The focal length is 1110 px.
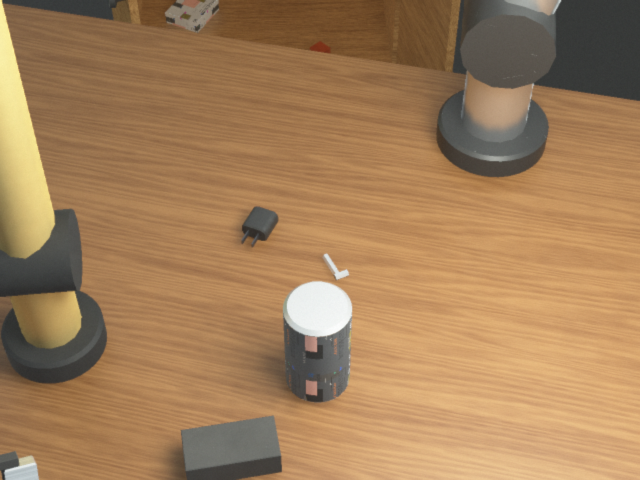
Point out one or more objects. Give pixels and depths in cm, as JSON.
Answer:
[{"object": "can", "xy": [317, 341], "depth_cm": 104.1}, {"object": "box", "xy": [232, 450], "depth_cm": 105.3}]

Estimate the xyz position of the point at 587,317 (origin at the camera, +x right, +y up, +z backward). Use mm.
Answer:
(289, -84, -1197)

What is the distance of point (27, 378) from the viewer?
3.737 ft

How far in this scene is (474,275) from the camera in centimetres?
123.5

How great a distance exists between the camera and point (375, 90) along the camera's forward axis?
4.721 feet

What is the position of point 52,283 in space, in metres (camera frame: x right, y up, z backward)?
(-0.250, -0.041, -1.037)

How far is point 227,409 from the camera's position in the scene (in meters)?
1.12

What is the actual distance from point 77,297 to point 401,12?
3.742 ft

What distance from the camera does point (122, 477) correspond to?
1071 millimetres

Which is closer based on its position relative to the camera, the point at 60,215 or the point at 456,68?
the point at 60,215

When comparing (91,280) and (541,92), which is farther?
(541,92)

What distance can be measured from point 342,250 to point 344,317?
0.733 feet

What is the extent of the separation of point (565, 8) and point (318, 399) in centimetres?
192.4

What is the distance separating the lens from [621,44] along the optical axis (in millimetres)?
2688

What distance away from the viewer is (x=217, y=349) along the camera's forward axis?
3.838 ft

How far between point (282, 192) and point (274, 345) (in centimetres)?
22.3

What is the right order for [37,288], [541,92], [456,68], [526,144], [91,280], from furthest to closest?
1. [456,68]
2. [541,92]
3. [526,144]
4. [91,280]
5. [37,288]

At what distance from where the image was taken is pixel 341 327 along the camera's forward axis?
104.1 cm
